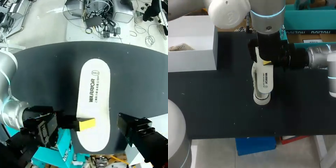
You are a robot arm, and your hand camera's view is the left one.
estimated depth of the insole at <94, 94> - 18.4 cm
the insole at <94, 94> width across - 7.1 cm
